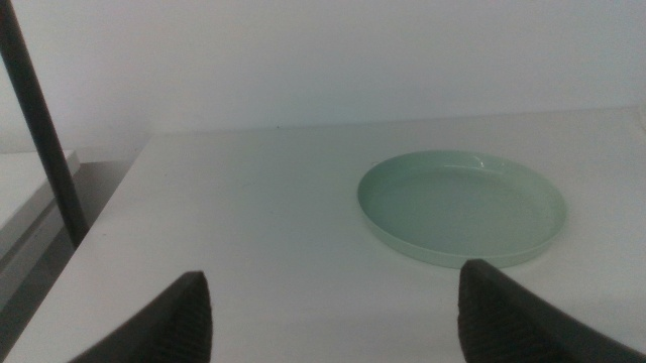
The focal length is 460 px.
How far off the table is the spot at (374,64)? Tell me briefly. Its height is 3.2 in.
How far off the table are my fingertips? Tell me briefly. I'd estimate 6.2 in.
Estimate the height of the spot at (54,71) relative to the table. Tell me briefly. Its height is 3.8 in.
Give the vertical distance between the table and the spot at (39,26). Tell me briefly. Its height is 6.0 in.
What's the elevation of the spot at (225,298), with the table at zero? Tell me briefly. Its height is 0.0 in.
